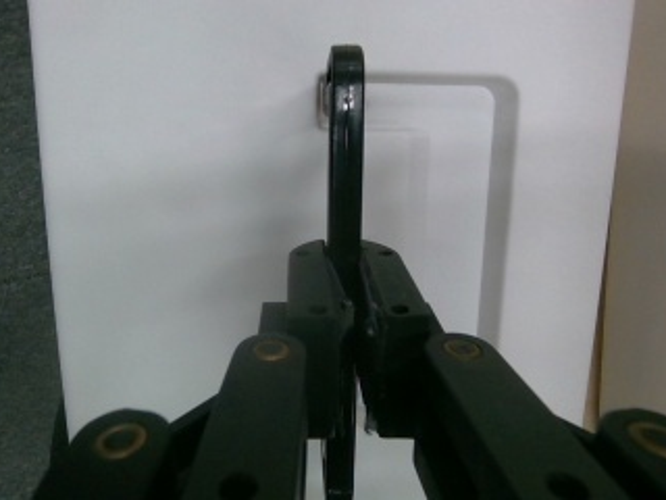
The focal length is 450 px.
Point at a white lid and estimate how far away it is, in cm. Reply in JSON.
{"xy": [171, 157], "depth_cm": 17.0}
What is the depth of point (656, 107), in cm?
16.2
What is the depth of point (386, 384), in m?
0.080
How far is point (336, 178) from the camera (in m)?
0.096
